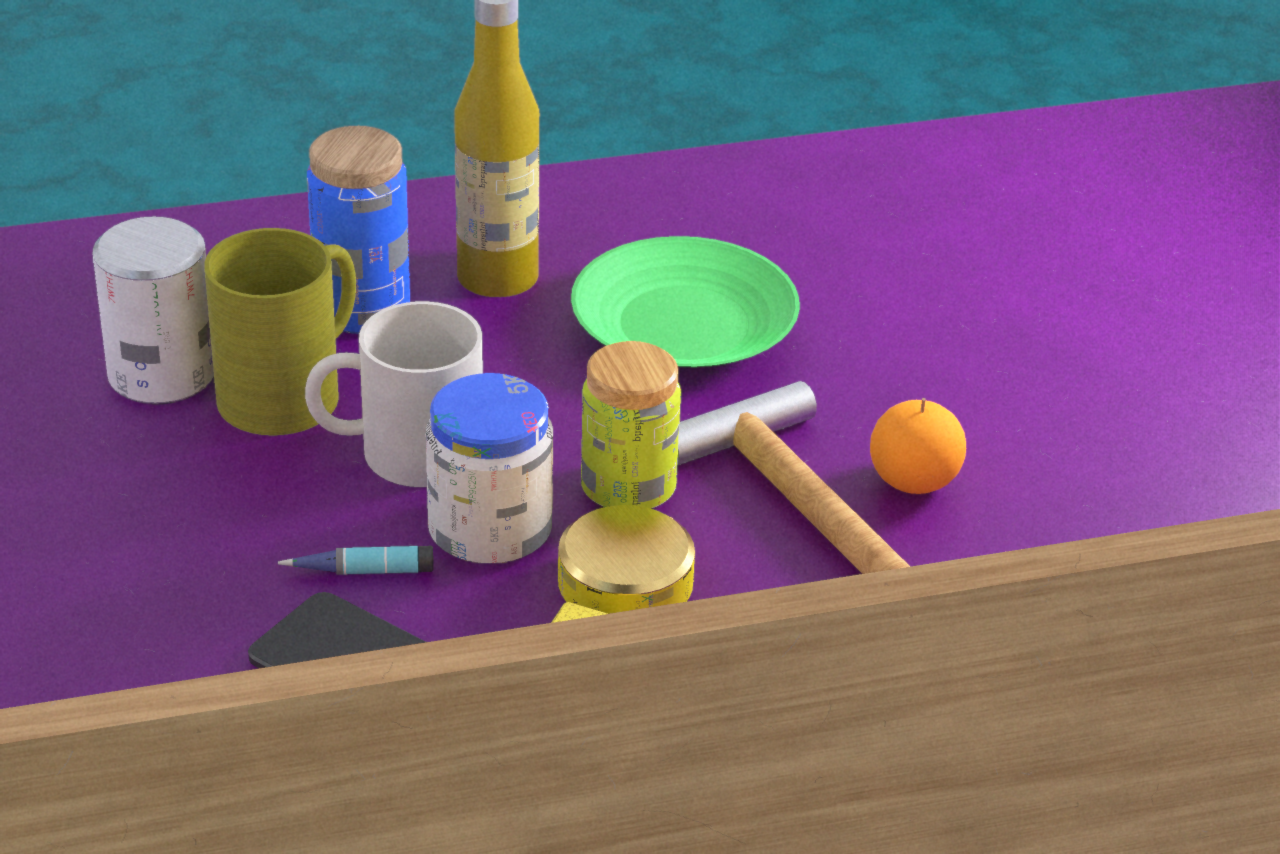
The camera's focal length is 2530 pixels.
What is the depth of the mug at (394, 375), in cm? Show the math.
True size ≈ 10.0 cm
Edge pixels: (364, 438), (430, 302)
Size in pixels = sqrt((430 - 364)^2 + (438 - 302)^2) = 151 px
Distance from the camera = focal length * true size / size in pixels = 2530 * 10.0 / 151 = 167.5 cm
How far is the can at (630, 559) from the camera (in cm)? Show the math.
True size ≈ 8.4 cm
Edge pixels: (558, 559), (694, 559)
Size in pixels = 694 - 558 = 136 px
Distance from the camera = focal length * true size / size in pixels = 2530 * 8.4 / 136 = 156.3 cm
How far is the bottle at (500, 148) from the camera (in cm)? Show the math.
True size ≈ 5.8 cm
Edge pixels: (455, 148), (538, 148)
Size in pixels = 538 - 455 = 83 px
Distance from the camera = focal length * true size / size in pixels = 2530 * 5.8 / 83 = 176.8 cm
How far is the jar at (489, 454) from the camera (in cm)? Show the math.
True size ≈ 12.0 cm
Edge pixels: (489, 373), (489, 563)
Size in pixels = 563 - 373 = 190 px
Distance from the camera = focal length * true size / size in pixels = 2530 * 12.0 / 190 = 159.8 cm
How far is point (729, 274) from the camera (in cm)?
185.5
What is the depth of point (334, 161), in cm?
172.6
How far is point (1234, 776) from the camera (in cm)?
121.0
